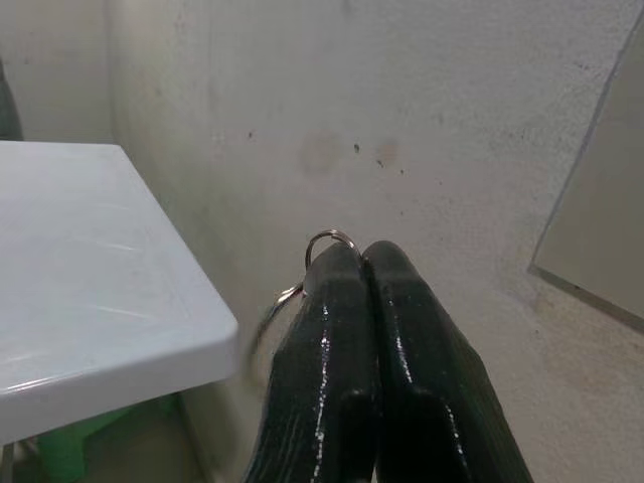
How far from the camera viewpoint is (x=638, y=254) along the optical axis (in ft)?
0.55

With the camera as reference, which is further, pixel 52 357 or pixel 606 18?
pixel 52 357

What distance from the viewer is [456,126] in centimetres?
24.2

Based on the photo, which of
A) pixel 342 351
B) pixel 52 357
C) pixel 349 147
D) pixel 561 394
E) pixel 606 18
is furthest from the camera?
pixel 349 147

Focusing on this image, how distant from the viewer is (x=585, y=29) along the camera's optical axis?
0.580 feet

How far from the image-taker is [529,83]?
200 mm

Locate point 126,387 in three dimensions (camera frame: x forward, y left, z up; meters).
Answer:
(0.265, 0.125, -0.099)

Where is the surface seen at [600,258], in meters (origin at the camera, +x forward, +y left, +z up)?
(0.180, -0.124, -0.010)

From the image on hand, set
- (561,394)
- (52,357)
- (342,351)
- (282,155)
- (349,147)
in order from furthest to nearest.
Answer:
(282,155) → (349,147) → (52,357) → (561,394) → (342,351)

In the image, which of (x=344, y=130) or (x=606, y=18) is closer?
(x=606, y=18)

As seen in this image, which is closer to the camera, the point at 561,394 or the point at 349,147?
the point at 561,394

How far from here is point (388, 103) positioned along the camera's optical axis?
0.29 m

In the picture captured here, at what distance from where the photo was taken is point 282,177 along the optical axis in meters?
0.48

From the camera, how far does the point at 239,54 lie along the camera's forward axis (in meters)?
0.55

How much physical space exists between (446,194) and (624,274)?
10.5 cm

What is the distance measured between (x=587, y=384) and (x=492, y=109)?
0.477 feet

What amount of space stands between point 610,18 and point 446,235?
13.3 centimetres

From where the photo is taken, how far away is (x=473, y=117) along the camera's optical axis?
0.23m

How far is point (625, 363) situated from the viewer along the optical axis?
0.581 feet

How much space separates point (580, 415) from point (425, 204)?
14.2 cm

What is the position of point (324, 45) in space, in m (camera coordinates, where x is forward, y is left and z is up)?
(0.365, -0.004, 0.169)

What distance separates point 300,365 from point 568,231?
179mm

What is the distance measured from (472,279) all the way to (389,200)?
0.09 metres
